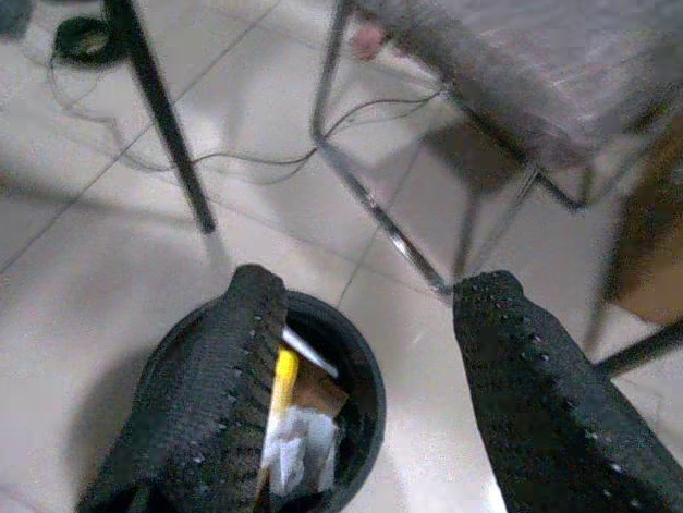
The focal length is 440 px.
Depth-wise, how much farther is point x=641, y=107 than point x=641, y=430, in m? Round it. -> 0.41 m
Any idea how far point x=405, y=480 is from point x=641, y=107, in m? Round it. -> 0.56 m
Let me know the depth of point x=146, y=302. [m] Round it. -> 0.75 m
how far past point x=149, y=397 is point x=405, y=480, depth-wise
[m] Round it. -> 0.57 m
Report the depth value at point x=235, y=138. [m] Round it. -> 0.92 m
